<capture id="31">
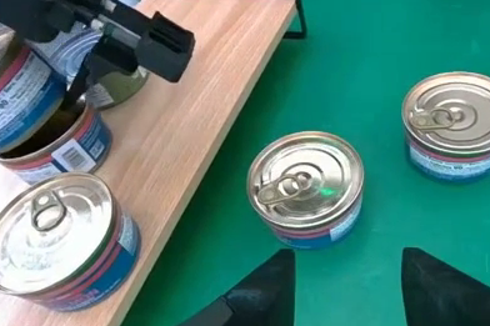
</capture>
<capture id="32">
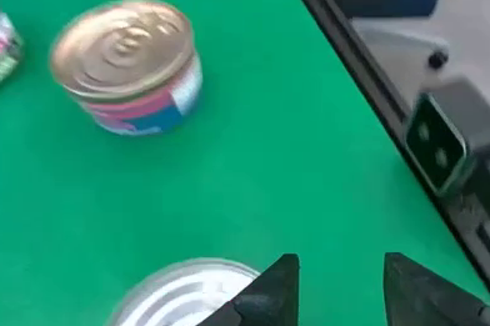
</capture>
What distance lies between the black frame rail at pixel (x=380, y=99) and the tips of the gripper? 18.2 cm
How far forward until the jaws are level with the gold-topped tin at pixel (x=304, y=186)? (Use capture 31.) 17.9 cm
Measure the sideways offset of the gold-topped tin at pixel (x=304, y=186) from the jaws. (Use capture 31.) 1.1 cm to the left
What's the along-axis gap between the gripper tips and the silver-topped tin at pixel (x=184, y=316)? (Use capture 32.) 4.6 cm
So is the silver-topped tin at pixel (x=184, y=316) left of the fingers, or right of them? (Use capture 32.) left
